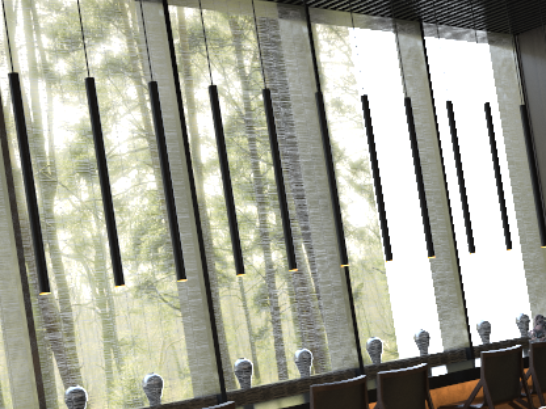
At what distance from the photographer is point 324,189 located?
32.9 feet

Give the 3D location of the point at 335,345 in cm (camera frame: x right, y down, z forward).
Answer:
(54, 122, 1004)

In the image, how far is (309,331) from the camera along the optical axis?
31.6 ft

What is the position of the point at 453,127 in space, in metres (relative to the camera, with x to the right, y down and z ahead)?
(1.46, -0.62, 9.37)

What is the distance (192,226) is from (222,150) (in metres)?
1.41

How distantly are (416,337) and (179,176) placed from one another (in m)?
2.82

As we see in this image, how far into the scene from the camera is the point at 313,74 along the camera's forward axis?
33.3 ft

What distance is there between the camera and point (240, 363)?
9.09m

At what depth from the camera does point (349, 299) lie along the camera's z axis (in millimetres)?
9898

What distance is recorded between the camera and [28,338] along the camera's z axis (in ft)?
26.0

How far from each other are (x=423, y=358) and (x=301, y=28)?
3.14 m

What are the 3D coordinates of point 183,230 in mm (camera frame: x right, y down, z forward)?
(-681, 203, 9105)

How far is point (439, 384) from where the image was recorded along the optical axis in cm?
817

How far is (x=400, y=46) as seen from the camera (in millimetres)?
11368

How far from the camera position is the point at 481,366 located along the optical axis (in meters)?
7.87
